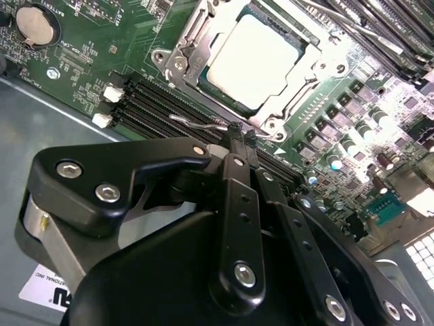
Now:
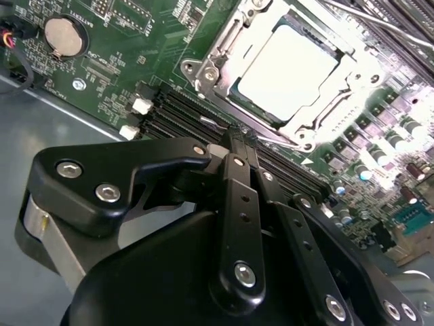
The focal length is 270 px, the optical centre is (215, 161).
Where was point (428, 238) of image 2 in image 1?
[399, 228]
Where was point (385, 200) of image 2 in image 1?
[358, 191]
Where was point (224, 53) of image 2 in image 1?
[192, 43]
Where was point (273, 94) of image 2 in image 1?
[241, 83]
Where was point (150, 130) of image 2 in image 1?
[124, 119]
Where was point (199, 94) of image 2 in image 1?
[169, 83]
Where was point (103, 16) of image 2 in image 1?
[73, 5]
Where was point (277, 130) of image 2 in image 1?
[247, 119]
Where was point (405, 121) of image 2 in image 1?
[373, 111]
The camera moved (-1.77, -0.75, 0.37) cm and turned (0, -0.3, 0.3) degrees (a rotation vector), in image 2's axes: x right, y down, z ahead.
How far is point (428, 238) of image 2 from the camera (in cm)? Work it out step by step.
Same point in image 1: (399, 228)
Lens distortion: small
Corrected for the turn = (399, 228) rotated by (0, 0.3, -0.3) degrees = (401, 227)
Shift in x = 401 - 428 = -27 px
Pixels from centre = 401 - 215 = 186 px
Depth = (focal length × move right - pixels from centre × move ahead) / shift = (270 × (-1.77) - 186 × 0.37) / (-27) = (-477.9 - 68.82) / (-27) = -546.72 / (-27) = 20.2 cm
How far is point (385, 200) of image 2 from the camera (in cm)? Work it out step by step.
Same point in image 1: (358, 191)
Lens distortion: small
Corrected for the turn = (358, 191) rotated by (0, 0.3, -0.3) degrees = (360, 190)
Shift in x = 360 - 385 = -25 px
Pixels from centre = 360 - 215 = 145 px
Depth = (focal length × move right - pixels from centre × move ahead) / shift = (270 × (-1.77) - 145 × 0.37) / (-25) = (-477.9 - 53.65) / (-25) = -531.55 / (-25) = 21.3 cm
